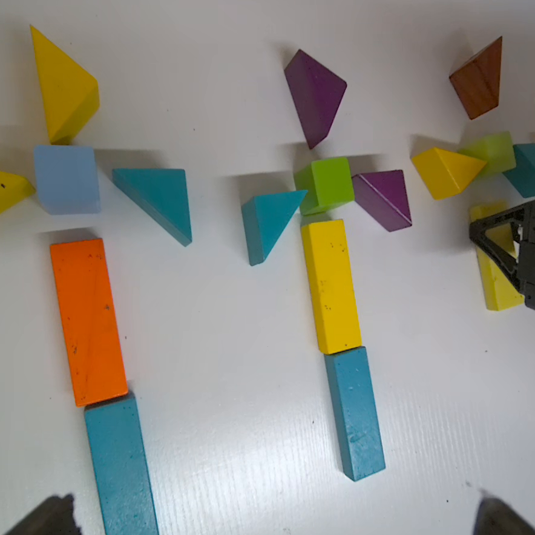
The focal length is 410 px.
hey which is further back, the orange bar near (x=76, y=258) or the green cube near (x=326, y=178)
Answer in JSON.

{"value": "green cube"}

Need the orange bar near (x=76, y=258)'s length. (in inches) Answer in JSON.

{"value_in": 3.5}

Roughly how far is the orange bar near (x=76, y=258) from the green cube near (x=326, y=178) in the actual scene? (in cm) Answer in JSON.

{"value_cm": 16.6}

